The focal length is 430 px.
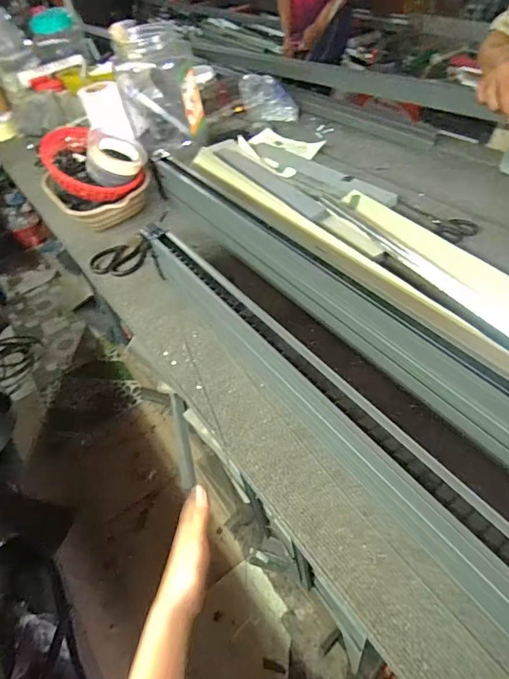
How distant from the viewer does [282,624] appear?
137.0cm

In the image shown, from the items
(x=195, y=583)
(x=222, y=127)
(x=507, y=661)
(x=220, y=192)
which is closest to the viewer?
(x=507, y=661)

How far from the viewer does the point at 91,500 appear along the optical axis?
172.1 cm

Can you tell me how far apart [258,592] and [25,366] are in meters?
1.853

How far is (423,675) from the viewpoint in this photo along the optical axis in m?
0.367

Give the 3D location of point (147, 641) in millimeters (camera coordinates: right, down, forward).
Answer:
(-103, 291, 419)

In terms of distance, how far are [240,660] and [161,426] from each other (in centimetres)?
97.9

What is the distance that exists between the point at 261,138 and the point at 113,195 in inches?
18.10

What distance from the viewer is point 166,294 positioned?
77.4 centimetres

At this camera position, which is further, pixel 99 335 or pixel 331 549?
pixel 99 335

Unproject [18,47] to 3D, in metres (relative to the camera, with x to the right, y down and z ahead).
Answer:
(-0.907, -1.122, 1.672)

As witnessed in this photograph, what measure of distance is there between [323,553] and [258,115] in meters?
1.257

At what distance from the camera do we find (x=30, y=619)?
46.66 inches

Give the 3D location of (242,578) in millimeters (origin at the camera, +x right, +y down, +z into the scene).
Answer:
(-42, 800, 1454)

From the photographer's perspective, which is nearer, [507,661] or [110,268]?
[507,661]

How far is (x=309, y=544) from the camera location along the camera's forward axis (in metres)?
0.448

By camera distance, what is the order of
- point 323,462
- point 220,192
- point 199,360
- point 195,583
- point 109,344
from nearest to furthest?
point 195,583 < point 323,462 < point 199,360 < point 220,192 < point 109,344

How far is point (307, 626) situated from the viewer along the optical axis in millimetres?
1358

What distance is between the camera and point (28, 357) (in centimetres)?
257.0

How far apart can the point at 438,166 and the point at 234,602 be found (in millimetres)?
1409

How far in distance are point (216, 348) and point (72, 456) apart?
5.179 ft

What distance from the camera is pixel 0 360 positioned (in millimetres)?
2434

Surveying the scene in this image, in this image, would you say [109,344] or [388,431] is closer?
[388,431]
